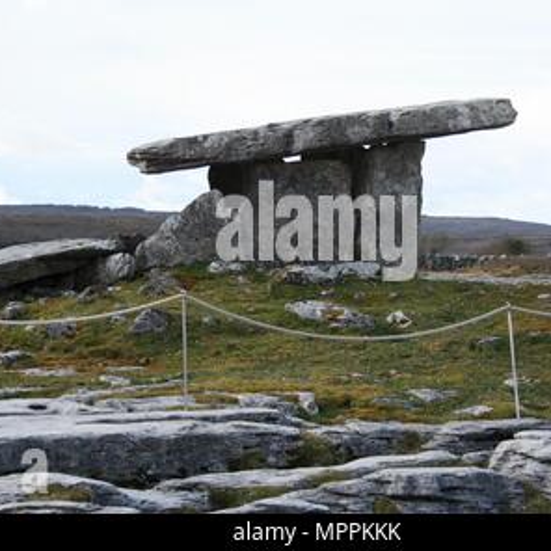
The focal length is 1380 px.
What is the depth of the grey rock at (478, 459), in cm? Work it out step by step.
Edge pixels: (460, 458), (489, 458)
Physical span ≈ 34.8 cm
Apparent span = 489 - 460 = 29 px
Depth = focal length × physical span / apparent span = 1380 × 34.8 / 29 = 1656.0 cm
